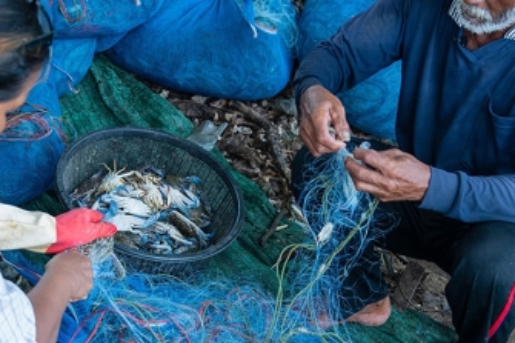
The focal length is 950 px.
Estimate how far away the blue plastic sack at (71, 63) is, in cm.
396.3
